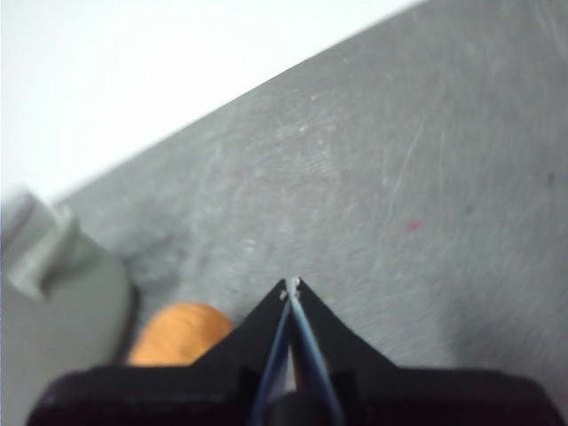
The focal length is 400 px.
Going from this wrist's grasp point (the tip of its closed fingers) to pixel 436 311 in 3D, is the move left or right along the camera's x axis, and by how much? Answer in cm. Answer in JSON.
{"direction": "right", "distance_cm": 8.4}

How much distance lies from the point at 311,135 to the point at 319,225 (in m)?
0.174

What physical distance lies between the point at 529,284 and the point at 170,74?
0.716 metres

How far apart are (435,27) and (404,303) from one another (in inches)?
16.88

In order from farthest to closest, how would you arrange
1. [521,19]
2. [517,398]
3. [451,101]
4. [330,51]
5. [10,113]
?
[10,113] > [330,51] > [521,19] > [451,101] > [517,398]

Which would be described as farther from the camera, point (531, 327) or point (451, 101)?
point (451, 101)

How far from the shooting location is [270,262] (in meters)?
0.347

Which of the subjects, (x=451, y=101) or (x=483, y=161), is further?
(x=451, y=101)

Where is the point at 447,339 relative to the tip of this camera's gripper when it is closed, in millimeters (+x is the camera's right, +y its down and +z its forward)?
(85, 43, 83)

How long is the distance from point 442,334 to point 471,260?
2.04 inches

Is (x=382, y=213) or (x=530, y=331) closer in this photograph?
(x=530, y=331)

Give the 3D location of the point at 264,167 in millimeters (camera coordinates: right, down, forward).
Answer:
(-32, -55, 490)

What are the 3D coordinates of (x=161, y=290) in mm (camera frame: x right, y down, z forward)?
(-131, 80, 405)

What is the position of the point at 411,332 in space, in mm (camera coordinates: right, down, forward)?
(69, 69, 231)

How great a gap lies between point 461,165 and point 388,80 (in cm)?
21.6

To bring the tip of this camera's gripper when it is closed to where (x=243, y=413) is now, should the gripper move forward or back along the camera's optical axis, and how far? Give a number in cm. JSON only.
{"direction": "back", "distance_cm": 7.4}

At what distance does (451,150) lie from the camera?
0.328 meters

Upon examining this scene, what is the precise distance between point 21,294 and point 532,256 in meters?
0.333

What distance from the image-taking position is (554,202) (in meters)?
0.243

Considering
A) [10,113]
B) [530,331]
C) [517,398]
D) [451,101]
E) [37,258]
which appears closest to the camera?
[517,398]

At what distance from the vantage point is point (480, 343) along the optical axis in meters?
0.206

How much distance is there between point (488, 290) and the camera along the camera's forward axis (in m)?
0.225

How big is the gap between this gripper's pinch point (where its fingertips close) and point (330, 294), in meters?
0.156

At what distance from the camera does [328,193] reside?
0.375 metres

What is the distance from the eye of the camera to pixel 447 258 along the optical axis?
25.4 centimetres

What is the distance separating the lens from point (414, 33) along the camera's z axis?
0.550 meters

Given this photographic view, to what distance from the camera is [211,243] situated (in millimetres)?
422
